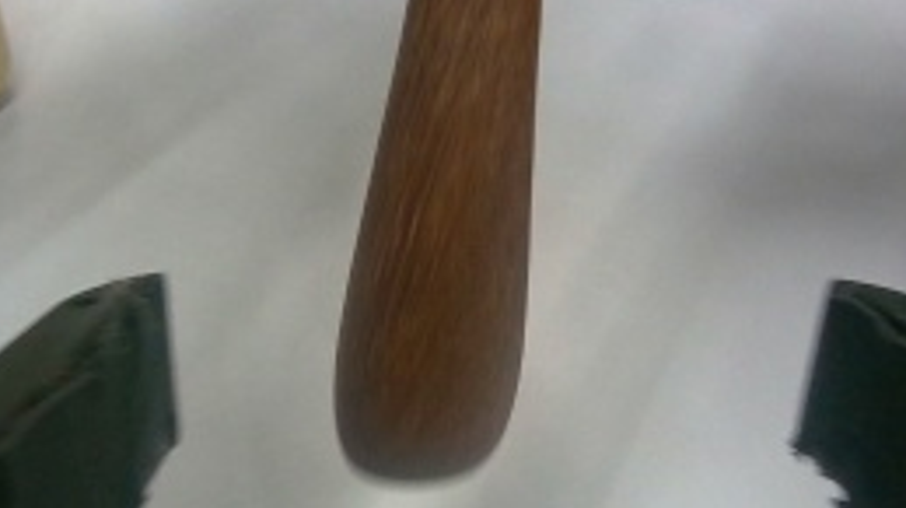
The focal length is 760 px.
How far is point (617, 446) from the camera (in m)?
0.189
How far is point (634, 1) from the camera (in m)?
0.313
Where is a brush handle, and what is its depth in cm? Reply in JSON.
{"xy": [439, 282], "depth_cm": 9.0}
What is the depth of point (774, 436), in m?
0.197
